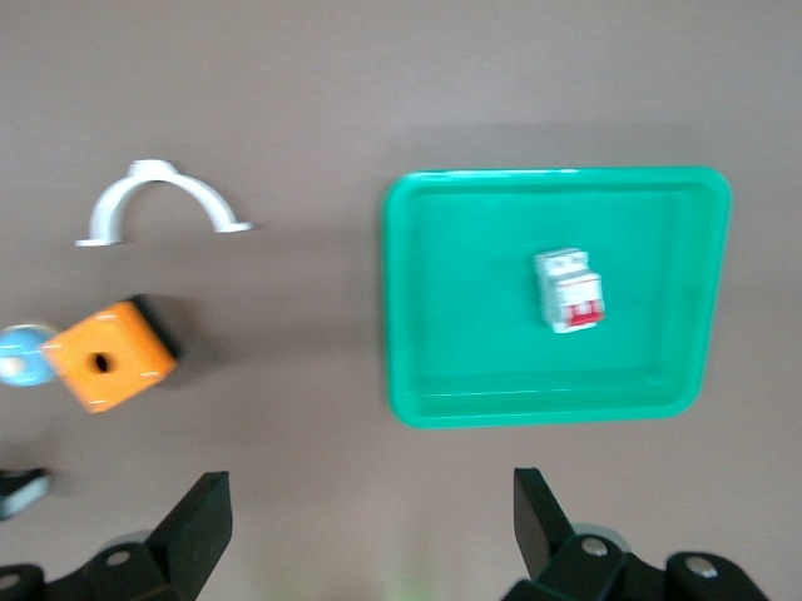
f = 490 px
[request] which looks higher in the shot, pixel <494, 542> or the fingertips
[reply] the fingertips
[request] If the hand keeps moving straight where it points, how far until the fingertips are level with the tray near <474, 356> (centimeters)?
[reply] 35.3 centimeters
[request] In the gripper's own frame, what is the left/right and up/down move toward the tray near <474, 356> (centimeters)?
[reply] right: 8.9 centimeters and down: 3.9 centimeters
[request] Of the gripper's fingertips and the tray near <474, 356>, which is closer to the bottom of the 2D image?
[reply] the gripper's fingertips
